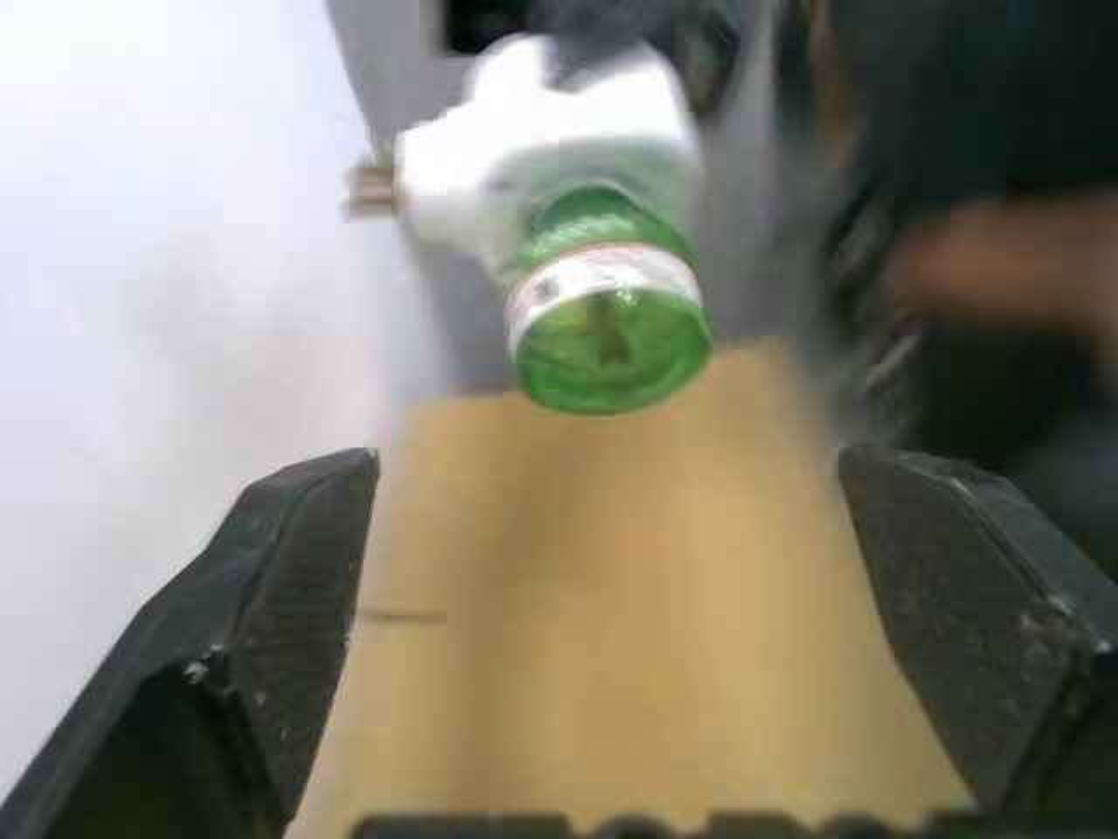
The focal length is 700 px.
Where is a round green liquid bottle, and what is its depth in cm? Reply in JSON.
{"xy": [603, 313], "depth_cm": 13.1}
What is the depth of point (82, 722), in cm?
5.6
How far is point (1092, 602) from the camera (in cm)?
6.2
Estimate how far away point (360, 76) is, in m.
0.640
